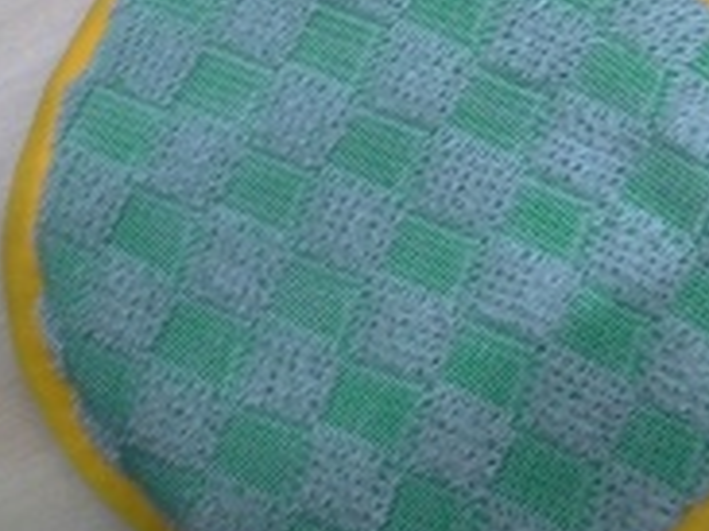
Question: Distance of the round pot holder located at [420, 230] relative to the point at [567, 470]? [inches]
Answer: around 1.5 in

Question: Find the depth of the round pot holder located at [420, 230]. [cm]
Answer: around 11.6 cm

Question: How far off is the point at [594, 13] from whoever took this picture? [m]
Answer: around 0.118 m

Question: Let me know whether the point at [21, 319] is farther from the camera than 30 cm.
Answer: no

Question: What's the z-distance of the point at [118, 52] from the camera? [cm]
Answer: around 11.7 cm

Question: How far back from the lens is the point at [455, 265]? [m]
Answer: around 0.115 m

